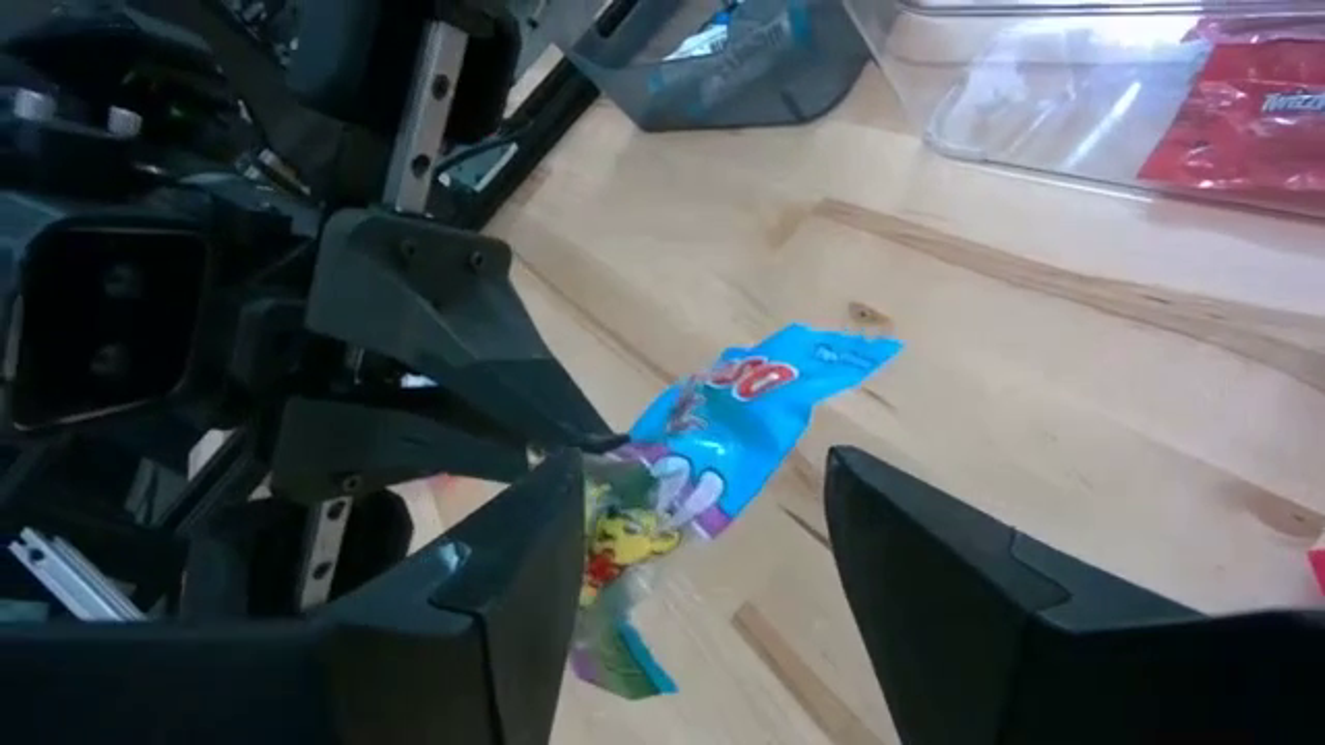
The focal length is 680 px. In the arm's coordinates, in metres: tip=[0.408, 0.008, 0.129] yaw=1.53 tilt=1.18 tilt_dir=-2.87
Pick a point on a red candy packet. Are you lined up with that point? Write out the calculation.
Red candy packet: pixel (1245, 137)
Where the gripper would land if lowered straight down: (982, 684)
Error right in the picture: about 0.131 m
Error up in the picture: about 0.142 m
Picture right, in the arm's axes = (cos(yaw), sin(yaw)) = (cos(1.53), sin(1.53)) = (0.041, 0.999)
Picture up, in the arm's axes = (-sin(yaw), cos(yaw)) = (-0.999, 0.041)
Move = error right * picture right + error up * picture up = 0.131 * (0.041, 0.999) + 0.142 * (-0.999, 0.041) = (-0.136, 0.137) m
Goal = tip + move = (0.408, 0.008) + (-0.136, 0.137) = (0.272, 0.145) m
Length of the move = sqrt((-0.136)^2 + 0.137^2) = 0.193 m
Lined up (within 0.02 m)? 0.193 >= 0.02, so no
